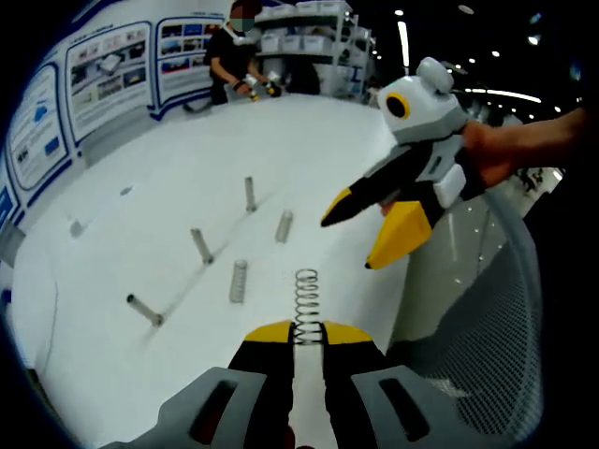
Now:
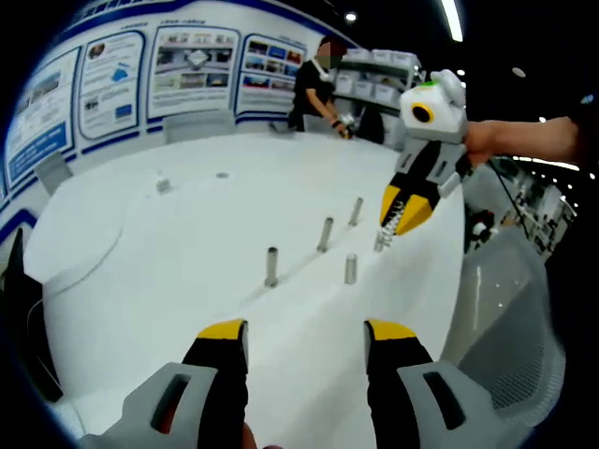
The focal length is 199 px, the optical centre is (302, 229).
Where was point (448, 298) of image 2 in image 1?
[391, 291]
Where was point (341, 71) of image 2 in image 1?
[266, 31]
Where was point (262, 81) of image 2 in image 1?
[182, 63]
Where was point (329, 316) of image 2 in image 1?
[217, 354]
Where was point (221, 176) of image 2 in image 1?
[125, 193]
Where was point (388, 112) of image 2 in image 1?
[321, 61]
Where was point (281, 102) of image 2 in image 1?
[204, 77]
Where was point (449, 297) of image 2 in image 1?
[392, 289]
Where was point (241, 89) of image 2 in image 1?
[162, 77]
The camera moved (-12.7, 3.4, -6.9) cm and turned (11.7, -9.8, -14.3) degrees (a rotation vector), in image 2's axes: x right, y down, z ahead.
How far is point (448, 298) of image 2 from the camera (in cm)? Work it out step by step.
Same point in image 1: (391, 291)
Lens distortion: too large to triangulate
Estimated depth ~ 25.5 cm
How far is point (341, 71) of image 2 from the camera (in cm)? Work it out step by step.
Same point in image 1: (266, 31)
Lens distortion: too large to triangulate
Estimated depth ~ 249.8 cm
